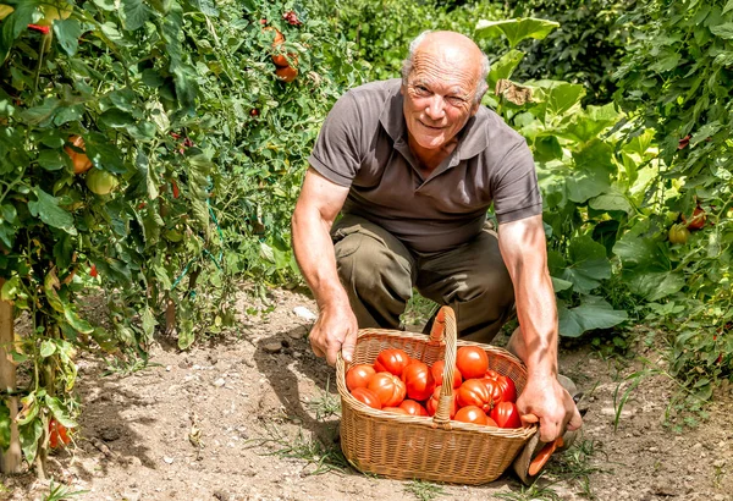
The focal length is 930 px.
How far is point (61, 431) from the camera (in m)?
2.41
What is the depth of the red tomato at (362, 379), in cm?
287.9
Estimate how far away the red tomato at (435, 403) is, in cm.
282.6
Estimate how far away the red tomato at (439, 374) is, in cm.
291.1
